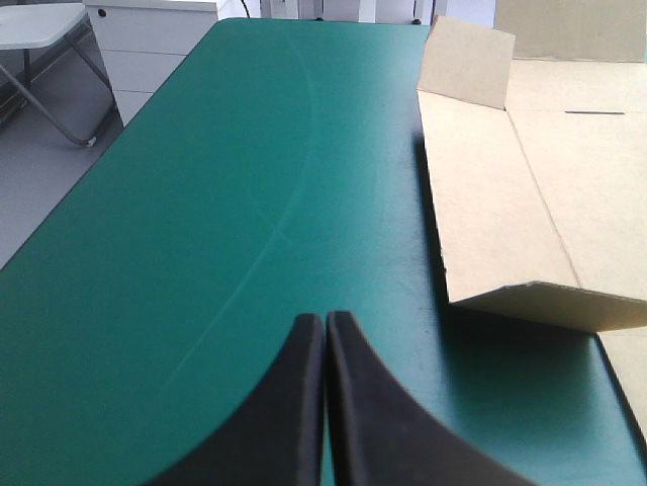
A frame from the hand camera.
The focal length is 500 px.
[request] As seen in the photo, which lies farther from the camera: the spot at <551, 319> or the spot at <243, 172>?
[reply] the spot at <243, 172>
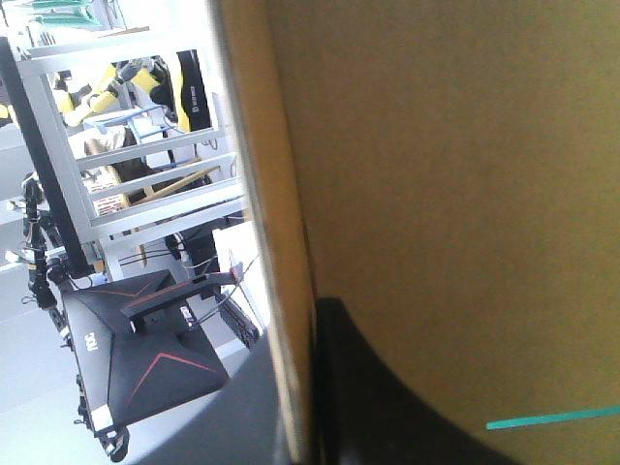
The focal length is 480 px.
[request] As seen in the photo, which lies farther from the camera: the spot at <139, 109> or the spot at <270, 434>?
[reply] the spot at <139, 109>
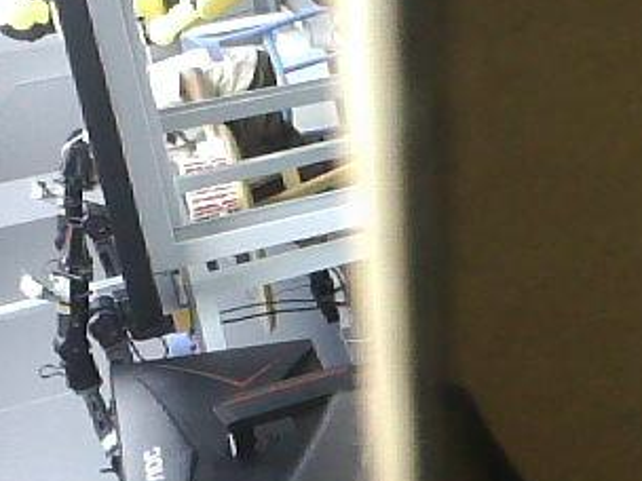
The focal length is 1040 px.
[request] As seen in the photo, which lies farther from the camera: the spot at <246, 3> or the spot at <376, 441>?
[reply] the spot at <246, 3>
